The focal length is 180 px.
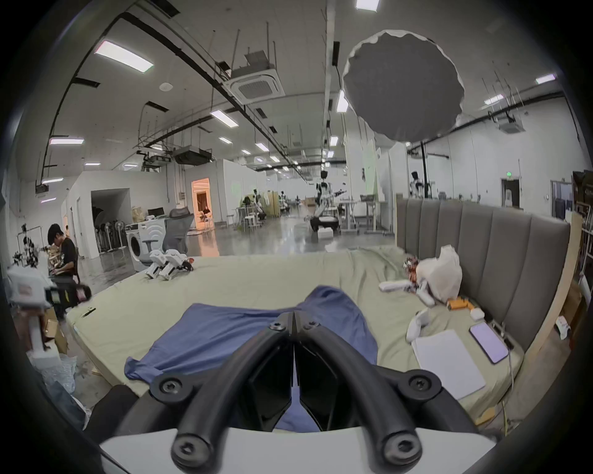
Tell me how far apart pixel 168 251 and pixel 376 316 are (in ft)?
3.975

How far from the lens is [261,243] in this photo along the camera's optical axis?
12.928 ft

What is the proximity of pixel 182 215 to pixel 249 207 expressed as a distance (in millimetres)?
4455

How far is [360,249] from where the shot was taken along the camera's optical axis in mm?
1173

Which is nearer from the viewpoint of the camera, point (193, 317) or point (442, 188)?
point (193, 317)

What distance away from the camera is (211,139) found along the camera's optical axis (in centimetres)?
663.0

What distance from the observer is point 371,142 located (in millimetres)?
3536

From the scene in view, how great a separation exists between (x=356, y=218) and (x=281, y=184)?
3.970 meters

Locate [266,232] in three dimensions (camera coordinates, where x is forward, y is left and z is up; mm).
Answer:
(5057, 889, 133)

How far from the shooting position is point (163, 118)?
4.744m

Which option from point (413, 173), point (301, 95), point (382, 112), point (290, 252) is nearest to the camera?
point (382, 112)

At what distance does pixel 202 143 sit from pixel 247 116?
3421 millimetres

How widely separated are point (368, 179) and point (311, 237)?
6.716ft

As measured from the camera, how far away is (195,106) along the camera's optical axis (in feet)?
15.173

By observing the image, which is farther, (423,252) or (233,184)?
(233,184)

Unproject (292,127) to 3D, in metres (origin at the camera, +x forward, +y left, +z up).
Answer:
(7.240, 0.189, 5.169)

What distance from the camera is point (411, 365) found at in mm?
285

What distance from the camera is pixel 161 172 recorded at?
6029mm

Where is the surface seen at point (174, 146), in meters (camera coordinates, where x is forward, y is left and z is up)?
(5.845, 5.414, 4.006)

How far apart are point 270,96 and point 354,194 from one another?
12.889 ft

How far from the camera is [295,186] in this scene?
7.631 metres

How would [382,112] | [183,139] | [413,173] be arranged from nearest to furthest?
[382,112]
[413,173]
[183,139]

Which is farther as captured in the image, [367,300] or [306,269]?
[306,269]
